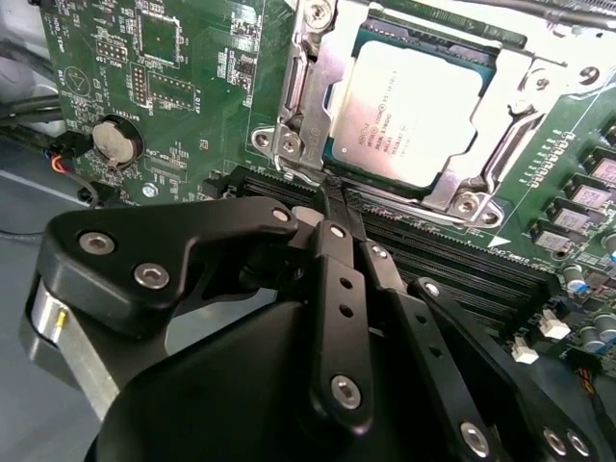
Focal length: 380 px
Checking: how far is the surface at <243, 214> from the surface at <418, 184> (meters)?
0.069 m
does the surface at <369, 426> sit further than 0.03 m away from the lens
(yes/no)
yes
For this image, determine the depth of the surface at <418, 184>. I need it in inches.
5.5 in
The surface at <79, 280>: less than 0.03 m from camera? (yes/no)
no
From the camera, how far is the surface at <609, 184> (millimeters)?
127 mm
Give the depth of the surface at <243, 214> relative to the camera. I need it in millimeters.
102 mm
